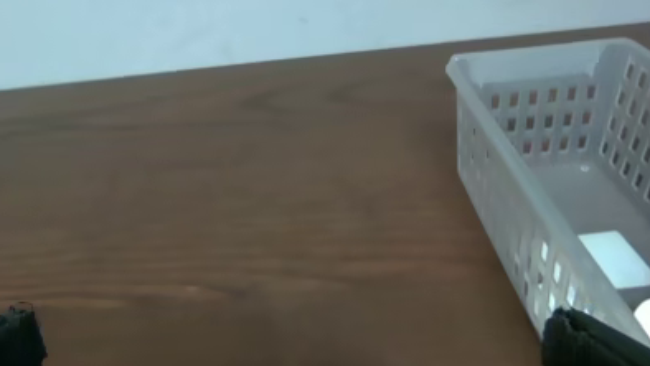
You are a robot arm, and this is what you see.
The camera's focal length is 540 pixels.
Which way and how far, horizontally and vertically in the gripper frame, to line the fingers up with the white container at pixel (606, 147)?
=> It's 22.9 cm right and 9.5 cm down.
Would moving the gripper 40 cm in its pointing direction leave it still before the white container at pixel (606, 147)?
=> No.
